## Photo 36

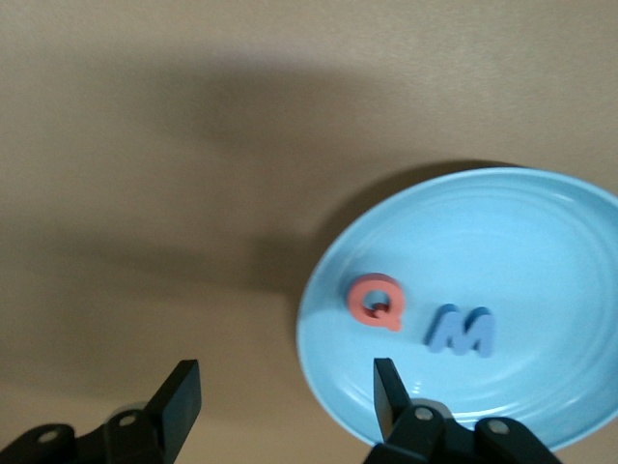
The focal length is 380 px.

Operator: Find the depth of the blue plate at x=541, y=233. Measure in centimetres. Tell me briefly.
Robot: Looks like 19.8 centimeters.
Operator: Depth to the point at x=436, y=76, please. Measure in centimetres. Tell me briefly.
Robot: Depth: 17.9 centimeters.
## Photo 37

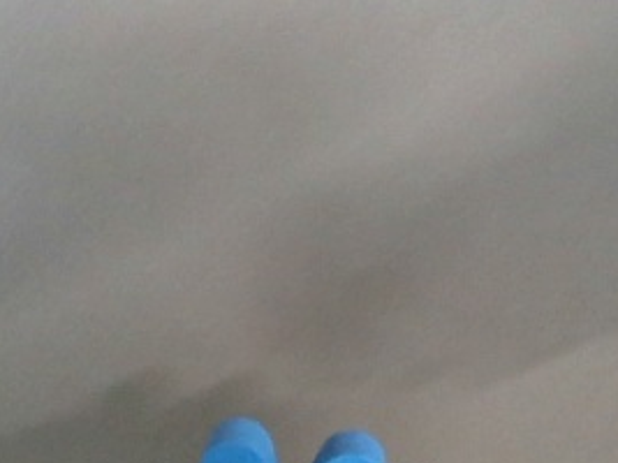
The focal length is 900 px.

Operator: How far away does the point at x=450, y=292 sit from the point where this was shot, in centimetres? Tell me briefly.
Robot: 20.7 centimeters or so.
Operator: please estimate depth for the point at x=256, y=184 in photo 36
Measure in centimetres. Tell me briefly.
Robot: The point at x=256, y=184 in photo 36 sits about 20.6 centimeters away.
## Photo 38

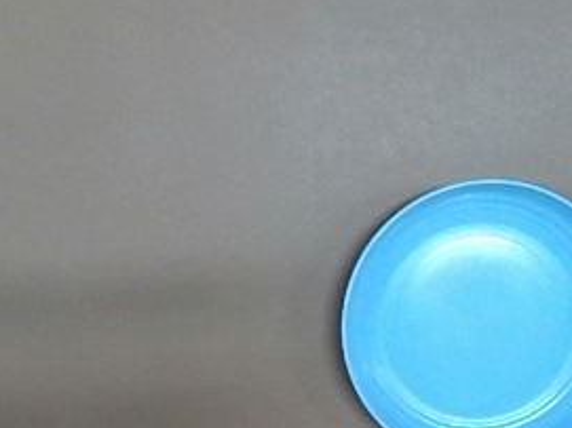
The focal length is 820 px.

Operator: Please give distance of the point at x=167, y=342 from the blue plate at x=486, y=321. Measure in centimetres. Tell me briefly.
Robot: Best guess: 22.2 centimeters.
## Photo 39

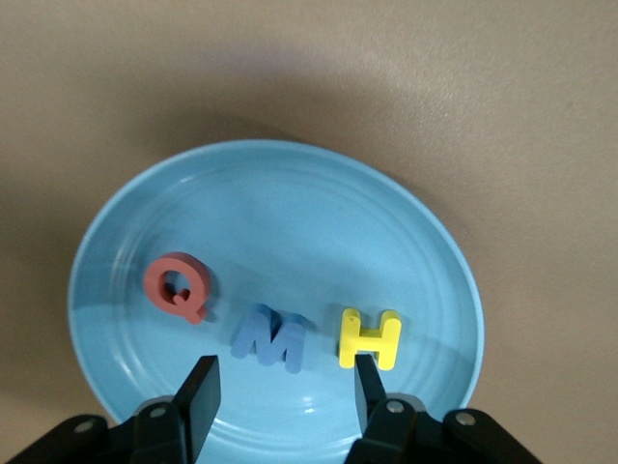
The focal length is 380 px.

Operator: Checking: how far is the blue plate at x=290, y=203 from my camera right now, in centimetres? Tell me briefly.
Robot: Close to 17.3 centimeters.
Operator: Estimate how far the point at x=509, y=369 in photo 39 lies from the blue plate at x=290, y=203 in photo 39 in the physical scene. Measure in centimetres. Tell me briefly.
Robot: About 14.7 centimeters.
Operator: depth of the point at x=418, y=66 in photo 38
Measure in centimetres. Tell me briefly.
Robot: Its depth is about 56.2 centimeters.
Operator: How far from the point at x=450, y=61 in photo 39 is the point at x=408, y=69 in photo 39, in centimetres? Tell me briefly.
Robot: It comes to 1.7 centimeters.
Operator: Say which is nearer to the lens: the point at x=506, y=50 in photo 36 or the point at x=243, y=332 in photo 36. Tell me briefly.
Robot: The point at x=506, y=50 in photo 36 sits closer.
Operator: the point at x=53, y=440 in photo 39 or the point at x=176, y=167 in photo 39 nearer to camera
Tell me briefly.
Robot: The point at x=53, y=440 in photo 39 is closer.
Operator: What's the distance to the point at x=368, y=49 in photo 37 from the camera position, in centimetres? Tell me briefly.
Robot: The camera is 18.8 centimeters from the point at x=368, y=49 in photo 37.
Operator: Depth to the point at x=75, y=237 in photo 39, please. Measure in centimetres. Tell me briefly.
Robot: 19.3 centimeters, roughly.
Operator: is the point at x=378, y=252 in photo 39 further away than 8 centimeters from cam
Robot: Yes
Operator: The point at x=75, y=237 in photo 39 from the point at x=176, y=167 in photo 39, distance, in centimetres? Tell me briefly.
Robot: They're about 8.3 centimeters apart.
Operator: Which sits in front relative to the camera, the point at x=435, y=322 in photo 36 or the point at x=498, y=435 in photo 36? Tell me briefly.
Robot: the point at x=498, y=435 in photo 36
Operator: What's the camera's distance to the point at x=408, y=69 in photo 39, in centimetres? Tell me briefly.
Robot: That's 15.6 centimeters.
